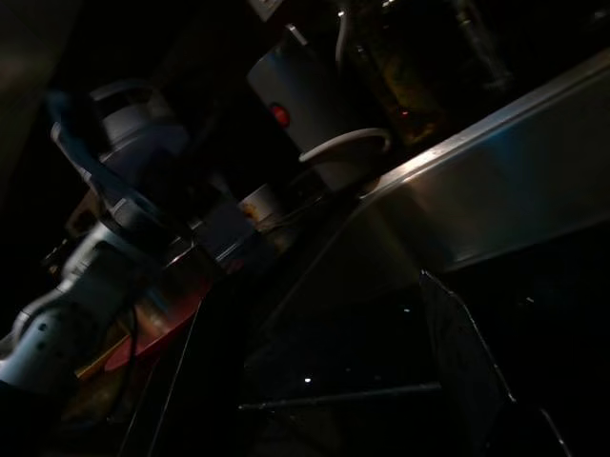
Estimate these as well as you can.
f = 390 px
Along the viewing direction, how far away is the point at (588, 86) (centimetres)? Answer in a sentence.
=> I'd estimate 41cm.
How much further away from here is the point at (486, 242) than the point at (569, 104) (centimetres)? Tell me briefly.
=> Just about 11cm.
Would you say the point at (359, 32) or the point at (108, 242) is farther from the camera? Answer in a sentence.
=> The point at (359, 32) is further away.
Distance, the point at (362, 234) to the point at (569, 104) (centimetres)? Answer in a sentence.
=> It comes to 29cm.
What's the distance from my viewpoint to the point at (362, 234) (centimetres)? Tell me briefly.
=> Roughly 57cm.
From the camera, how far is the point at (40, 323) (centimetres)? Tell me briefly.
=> Estimated at 26cm.
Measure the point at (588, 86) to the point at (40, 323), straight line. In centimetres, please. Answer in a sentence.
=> That's roughly 55cm.
